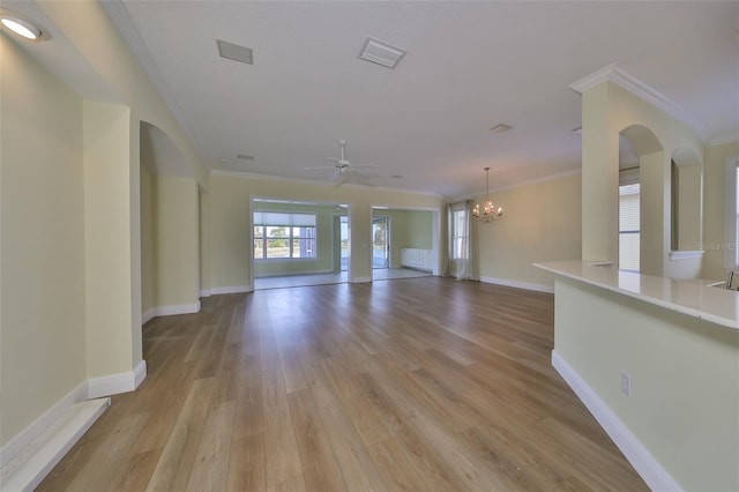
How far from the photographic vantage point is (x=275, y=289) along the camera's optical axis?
598 cm

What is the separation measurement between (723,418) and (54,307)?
10.4 feet

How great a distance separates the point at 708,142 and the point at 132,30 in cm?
672

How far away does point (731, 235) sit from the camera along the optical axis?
3.45 meters

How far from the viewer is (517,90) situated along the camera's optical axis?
8.09 ft

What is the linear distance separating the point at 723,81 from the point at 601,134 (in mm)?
1408

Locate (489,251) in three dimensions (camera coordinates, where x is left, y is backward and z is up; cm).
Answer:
(-329, -691, -14)

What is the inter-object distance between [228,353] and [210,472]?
1464mm

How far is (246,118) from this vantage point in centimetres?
306

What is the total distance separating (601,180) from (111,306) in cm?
400

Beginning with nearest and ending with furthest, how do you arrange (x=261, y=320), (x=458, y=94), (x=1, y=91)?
(x=1, y=91) → (x=458, y=94) → (x=261, y=320)

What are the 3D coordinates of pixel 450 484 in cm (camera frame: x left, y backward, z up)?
(-37, -113, -108)

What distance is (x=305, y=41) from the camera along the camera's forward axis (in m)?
1.87

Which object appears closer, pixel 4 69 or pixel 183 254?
pixel 4 69

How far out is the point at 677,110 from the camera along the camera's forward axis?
9.01 ft

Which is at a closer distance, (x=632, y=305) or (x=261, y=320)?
(x=632, y=305)

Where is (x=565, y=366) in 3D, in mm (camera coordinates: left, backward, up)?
(-1574, -2016, -970)

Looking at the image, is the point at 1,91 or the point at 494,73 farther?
the point at 494,73

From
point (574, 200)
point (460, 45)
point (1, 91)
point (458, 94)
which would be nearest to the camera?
point (1, 91)

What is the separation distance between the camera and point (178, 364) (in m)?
2.28

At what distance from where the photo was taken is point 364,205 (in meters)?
6.84

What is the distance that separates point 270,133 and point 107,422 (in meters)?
3.29

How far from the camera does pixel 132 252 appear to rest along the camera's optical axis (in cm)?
188
